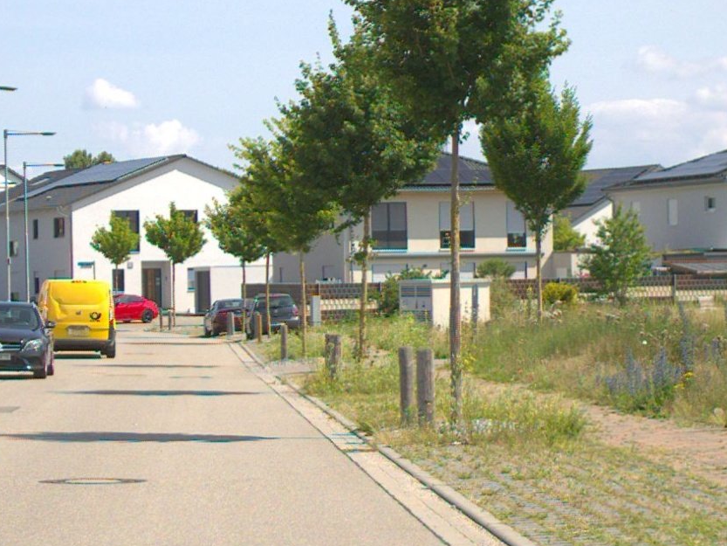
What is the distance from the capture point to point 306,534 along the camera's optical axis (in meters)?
18.3

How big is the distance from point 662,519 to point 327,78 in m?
28.6

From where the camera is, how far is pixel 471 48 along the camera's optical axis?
99.0ft

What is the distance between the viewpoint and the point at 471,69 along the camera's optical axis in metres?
30.6

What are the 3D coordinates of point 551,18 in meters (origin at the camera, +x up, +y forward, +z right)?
(2.56, 30.46, 1.90)

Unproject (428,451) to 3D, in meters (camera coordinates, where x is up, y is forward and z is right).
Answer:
(-1.61, 27.19, 0.60)

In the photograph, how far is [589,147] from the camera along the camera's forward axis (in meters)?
59.6

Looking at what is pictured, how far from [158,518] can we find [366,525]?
4.62ft

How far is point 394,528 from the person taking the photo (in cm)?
1873

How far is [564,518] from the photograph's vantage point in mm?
18720

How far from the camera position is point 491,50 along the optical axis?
30.4m

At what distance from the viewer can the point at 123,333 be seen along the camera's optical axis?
2962 inches

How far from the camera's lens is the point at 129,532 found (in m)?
18.2

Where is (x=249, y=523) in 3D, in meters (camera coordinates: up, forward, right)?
(-1.58, 18.95, -0.72)
